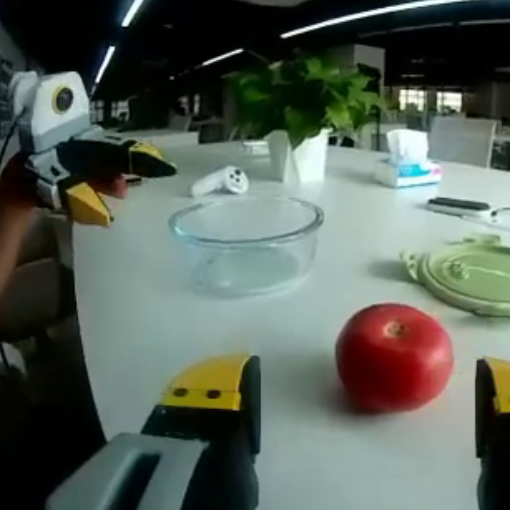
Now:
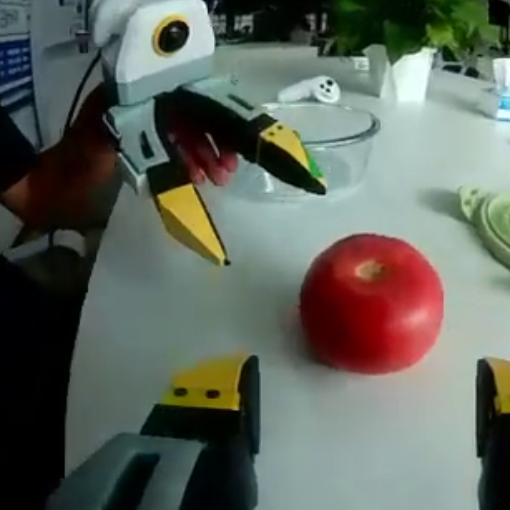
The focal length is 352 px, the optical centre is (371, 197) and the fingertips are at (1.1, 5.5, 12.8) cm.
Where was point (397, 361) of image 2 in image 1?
[423, 397]
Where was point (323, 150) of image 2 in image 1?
[274, 246]
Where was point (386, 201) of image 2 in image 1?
[339, 279]
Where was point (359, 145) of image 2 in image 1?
[306, 238]
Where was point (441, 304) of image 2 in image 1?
[450, 346]
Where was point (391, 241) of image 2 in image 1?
[398, 306]
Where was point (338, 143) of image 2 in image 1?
[287, 238]
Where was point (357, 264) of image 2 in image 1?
[383, 327]
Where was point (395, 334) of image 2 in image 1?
[422, 375]
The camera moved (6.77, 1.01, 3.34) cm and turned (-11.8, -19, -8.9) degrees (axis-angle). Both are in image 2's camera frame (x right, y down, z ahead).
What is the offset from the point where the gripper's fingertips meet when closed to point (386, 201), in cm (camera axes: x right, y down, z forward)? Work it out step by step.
Same point in image 1: (339, 279)
Lens distortion: small
Corrected for the turn = (339, 279) rotated by (11.8, 19, 8.9) degrees = (450, 209)
Shift in x = 450 − 386 = 64 px
Pixels from centre = 450 − 371 = 79 px
Depth = (focal length × move right − pixels from centre × move ahead) / shift = (352 × 6.77 − 79 × 3.34) / 64 = (2383.04 − 263.86) / 64 = 2119.18 / 64 = 33.1 cm
Right of the camera = (x − centre x) × depth / focal length = (386 − 371) × 33.1 / 352 = 1.4 cm
Down from the camera = (y − centre y) × depth / focal length = (201 − 197) × 33.1 / 352 = 0.4 cm
From the fingertips = (right, down, depth) − fingertips = (1.4, 0.4, 33.1) − (1.1, 5.5, 12.8) = (0.3, -5.1, 20.3) cm
If I closed now, would that point be between the fingertips? no
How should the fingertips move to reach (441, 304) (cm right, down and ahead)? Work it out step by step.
Same point in image 1: (450, 346)
Lens distortion: large, but it has little effect on this depth
Corrected for the turn = (450, 346) rotated by (11.8, 19, 8.9) degrees = (555, 299)
Shift in x = 555 − 441 = 114 px
Pixels from centre = 555 − 371 = 184 px
Depth = (focal length × move right − pixels from centre × move ahead) / shift = (352 × 6.77 − 184 × 3.34) / 114 = (2383.04 − 614.56) / 114 = 1768.48 / 114 = 15.5 cm
Right of the camera ≈ 3.2 cm
Down from the camera ≈ 4.9 cm
From the fingertips = (right, down, depth) − fingertips = (3.2, 4.9, 15.5) − (1.1, 5.5, 12.8) = (2.1, -0.6, 2.7) cm
If I closed now, would that point be between the fingertips? no
